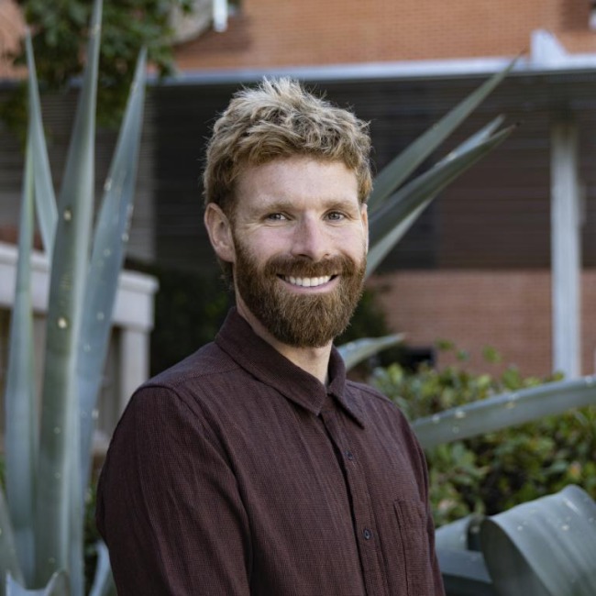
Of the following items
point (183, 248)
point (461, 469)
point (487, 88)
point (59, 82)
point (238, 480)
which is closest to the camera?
point (238, 480)

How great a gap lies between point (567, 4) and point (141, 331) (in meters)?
9.60

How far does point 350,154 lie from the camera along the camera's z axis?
1.61 m

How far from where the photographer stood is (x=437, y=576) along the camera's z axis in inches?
72.2

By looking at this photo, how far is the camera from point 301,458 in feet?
5.04

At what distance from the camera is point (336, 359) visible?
5.74 feet

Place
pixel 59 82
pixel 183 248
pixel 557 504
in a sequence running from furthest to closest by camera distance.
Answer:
pixel 183 248
pixel 59 82
pixel 557 504

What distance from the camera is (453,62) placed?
956cm

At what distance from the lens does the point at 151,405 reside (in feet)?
4.88

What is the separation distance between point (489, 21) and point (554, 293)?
6.44 metres

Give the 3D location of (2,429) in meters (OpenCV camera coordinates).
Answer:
(-1.80, 0.80, 7.48)

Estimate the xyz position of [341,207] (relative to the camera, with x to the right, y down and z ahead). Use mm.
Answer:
(56, -117, 1593)

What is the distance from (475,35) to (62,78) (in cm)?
1033

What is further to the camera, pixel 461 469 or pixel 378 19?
pixel 378 19

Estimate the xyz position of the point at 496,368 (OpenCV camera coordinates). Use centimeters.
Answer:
(261, 92, 1614)

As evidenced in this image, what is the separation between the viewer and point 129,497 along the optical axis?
146 centimetres

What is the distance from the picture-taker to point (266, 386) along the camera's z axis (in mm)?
1601

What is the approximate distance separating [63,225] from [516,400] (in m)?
1.07

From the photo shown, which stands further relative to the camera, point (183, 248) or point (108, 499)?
point (183, 248)

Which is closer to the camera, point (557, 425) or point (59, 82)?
point (557, 425)

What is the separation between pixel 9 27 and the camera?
13.5 meters

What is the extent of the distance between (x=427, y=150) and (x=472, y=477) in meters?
1.63

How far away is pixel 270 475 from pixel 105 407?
25.2 ft
